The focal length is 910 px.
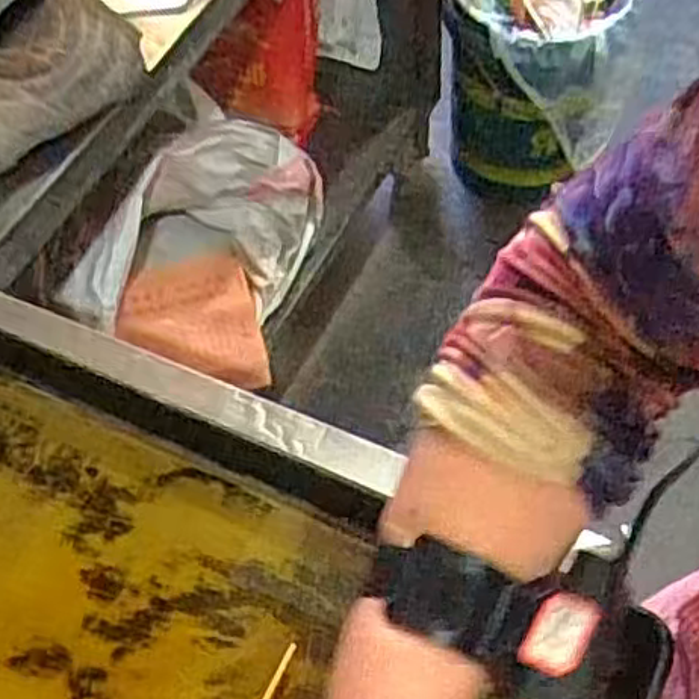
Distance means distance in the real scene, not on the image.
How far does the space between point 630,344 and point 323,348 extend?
126.0 centimetres

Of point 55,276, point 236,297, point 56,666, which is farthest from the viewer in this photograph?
point 236,297

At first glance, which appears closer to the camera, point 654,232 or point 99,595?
point 654,232

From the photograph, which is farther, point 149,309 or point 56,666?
point 149,309

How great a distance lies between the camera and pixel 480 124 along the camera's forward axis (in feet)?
5.342

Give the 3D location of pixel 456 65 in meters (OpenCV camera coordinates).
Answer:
(0.174, -0.443, 1.533)

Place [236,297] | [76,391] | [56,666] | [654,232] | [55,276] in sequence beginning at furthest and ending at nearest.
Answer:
[236,297], [55,276], [76,391], [56,666], [654,232]

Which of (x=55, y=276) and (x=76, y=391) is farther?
(x=55, y=276)

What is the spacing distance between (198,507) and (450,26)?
1104 mm

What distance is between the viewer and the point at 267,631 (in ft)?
1.817

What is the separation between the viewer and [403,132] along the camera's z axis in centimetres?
167.4

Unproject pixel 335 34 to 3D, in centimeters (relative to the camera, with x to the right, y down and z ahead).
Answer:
(-1.9, -53.2, 168.3)

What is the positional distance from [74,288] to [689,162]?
94.5cm

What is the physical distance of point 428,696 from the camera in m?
0.318

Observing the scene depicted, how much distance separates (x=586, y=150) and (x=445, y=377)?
56.68 inches

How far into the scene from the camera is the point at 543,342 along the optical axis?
337mm

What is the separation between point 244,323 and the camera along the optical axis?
4.218 ft

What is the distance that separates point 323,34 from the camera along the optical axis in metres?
1.670

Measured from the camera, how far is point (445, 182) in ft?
5.703

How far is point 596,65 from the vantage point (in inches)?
61.52

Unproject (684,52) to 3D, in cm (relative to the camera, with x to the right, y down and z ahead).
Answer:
(73.9, -64.3, 207.1)

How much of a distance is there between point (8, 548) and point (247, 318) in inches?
28.04

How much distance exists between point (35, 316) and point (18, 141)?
0.577 feet
